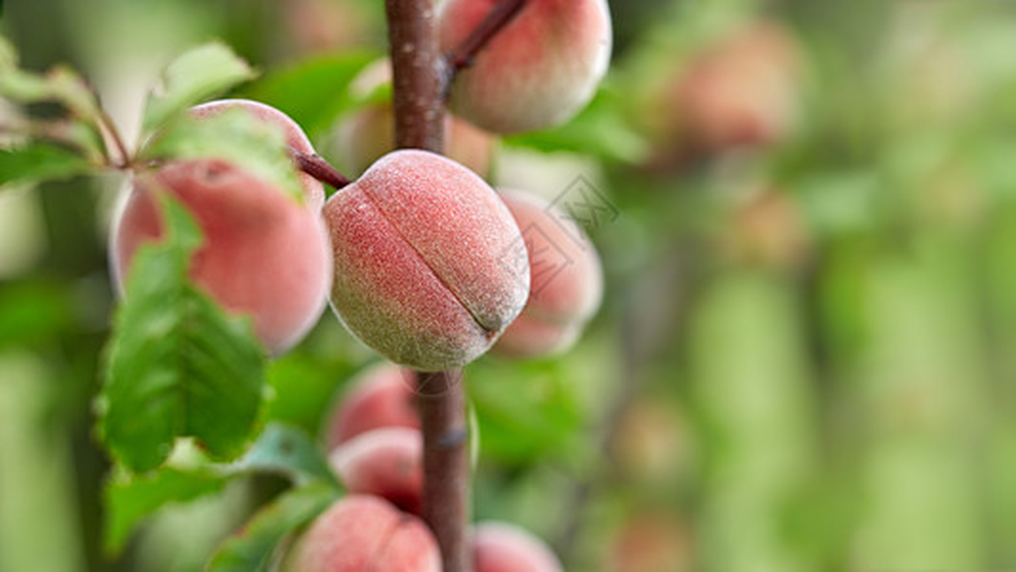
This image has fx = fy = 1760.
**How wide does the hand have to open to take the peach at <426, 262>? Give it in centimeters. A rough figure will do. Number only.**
5

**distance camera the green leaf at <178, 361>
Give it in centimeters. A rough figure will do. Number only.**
40

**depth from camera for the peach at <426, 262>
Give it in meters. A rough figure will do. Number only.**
0.43

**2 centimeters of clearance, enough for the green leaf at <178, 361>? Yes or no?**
no

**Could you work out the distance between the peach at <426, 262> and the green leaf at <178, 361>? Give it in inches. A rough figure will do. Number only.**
3

